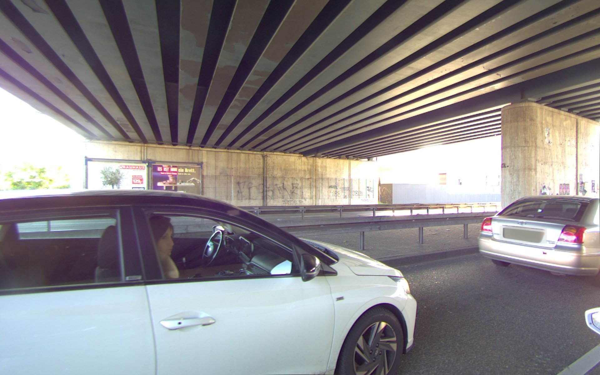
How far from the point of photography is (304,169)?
29696mm

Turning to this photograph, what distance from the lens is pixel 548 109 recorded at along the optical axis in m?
12.8

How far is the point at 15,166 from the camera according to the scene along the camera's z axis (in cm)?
4219

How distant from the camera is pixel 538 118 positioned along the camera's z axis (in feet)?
40.8

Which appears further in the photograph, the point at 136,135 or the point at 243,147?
the point at 243,147

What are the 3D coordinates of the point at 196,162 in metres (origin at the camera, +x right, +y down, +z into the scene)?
(-8.42, -2.11, 24.52)

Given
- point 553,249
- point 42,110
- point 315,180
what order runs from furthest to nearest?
point 315,180, point 42,110, point 553,249

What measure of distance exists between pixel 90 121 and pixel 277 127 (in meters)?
10.6

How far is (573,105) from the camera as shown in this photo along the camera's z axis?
47.1ft

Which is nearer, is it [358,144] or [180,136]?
[180,136]

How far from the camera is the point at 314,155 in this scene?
3026cm

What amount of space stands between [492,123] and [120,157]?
24.0 meters

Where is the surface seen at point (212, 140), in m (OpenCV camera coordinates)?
(-7.08, -3.72, 24.22)

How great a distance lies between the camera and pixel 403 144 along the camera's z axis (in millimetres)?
26366

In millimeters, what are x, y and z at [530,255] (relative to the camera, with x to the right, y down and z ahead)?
(3650, 1014, 4923)

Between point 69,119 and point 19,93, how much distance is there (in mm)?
6128

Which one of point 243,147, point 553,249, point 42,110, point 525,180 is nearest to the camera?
point 553,249

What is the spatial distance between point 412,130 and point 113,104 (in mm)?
16819

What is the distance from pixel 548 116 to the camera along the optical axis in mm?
12801

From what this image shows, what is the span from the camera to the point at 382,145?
27583 millimetres

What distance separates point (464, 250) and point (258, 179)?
70.4 feet

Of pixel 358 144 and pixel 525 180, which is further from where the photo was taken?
pixel 358 144

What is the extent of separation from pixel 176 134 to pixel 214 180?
17.1 feet
